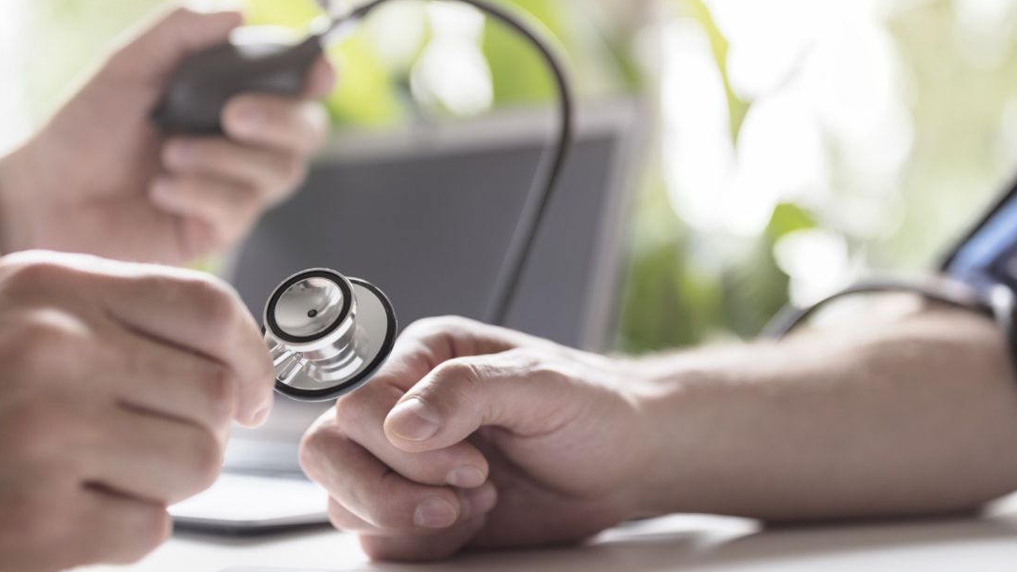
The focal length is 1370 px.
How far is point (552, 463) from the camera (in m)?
0.436
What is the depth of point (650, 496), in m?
0.468
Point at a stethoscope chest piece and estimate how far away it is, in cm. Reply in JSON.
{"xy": [327, 333], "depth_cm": 35.4}
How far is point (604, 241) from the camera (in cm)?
70.8
